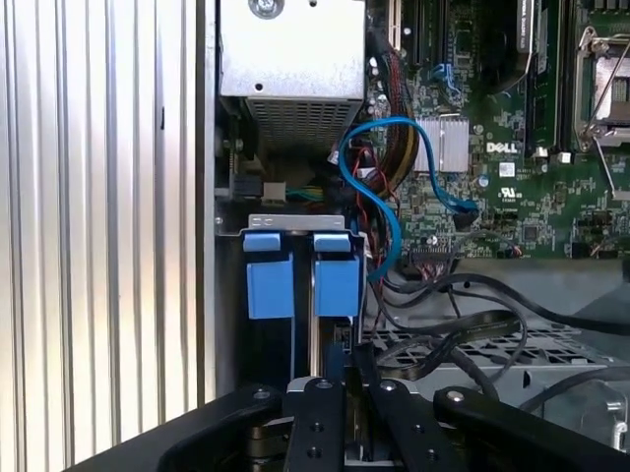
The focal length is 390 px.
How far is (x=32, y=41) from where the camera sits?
314 mm

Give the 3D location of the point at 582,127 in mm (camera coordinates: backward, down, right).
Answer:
(-325, -96, 226)

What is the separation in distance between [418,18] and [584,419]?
0.300m

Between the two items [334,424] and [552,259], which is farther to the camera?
[552,259]

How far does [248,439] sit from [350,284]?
3.49 inches

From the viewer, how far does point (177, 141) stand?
328 millimetres

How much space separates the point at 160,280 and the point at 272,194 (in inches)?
6.31

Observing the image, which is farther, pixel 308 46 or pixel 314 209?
pixel 314 209

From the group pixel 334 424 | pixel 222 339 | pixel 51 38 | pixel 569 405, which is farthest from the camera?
pixel 51 38

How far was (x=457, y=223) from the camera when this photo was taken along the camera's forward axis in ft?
1.057

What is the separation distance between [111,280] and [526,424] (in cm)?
31.8

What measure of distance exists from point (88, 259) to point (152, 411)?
0.141 meters

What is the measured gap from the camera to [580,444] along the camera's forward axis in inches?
3.59

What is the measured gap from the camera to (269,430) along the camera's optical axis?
0.357 feet

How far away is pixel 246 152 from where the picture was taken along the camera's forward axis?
202 mm

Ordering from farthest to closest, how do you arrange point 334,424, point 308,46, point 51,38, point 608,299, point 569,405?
1. point 51,38
2. point 608,299
3. point 569,405
4. point 308,46
5. point 334,424

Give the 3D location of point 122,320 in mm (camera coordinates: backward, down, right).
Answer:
(-328, 67, -162)

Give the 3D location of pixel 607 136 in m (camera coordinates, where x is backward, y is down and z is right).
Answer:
(-0.321, -0.088, 0.245)

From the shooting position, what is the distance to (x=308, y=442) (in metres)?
0.090

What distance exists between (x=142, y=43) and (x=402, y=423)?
0.349 m

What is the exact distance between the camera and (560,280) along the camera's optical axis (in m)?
0.344

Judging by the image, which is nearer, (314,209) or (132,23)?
(314,209)

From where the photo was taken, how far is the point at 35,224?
1.044ft
